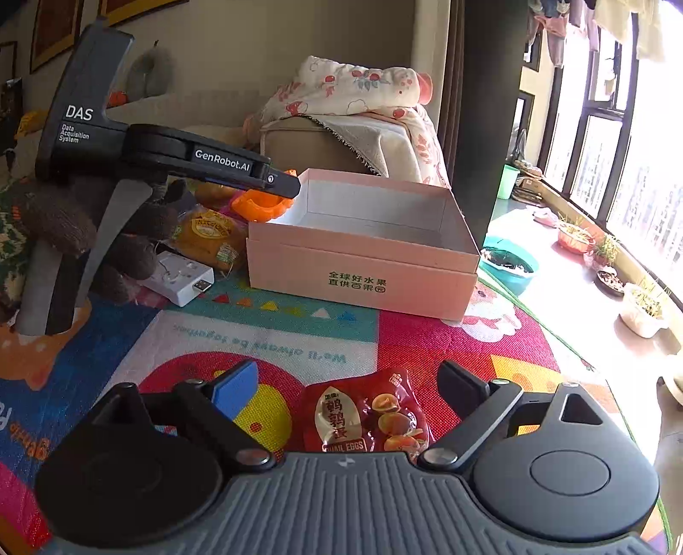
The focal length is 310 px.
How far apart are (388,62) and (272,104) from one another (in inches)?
30.17

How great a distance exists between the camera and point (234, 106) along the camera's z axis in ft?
3.225

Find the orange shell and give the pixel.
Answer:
(260, 205)

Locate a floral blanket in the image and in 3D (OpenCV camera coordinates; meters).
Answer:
(354, 89), at (0.015, -0.355, 0.492)

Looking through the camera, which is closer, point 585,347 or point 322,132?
point 322,132

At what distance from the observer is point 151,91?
3.493 ft

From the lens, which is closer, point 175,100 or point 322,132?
point 322,132

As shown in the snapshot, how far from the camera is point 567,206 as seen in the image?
2328mm

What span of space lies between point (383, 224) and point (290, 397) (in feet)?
0.976

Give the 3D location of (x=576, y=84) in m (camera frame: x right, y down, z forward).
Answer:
(2.317, -2.040, 2.056)

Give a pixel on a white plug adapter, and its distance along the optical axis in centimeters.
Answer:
(179, 278), 26.2 centimeters

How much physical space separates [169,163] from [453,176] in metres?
0.985

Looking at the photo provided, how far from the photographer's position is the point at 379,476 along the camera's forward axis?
0.051 m

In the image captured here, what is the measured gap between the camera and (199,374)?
0.202 m

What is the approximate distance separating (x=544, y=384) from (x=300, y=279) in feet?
0.764

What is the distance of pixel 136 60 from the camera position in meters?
1.012

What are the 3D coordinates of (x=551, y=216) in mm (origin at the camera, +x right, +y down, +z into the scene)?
(1749, -602, 2257)

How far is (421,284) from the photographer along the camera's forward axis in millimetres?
260

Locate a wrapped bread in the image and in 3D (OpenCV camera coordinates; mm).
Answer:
(209, 234), at (-132, -51, 285)

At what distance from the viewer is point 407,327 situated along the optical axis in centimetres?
26.4

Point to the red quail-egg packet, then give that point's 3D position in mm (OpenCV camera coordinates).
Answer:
[367,423], at (9, 59, 130)

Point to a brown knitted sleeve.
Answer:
(56, 223)

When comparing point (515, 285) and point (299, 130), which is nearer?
point (299, 130)
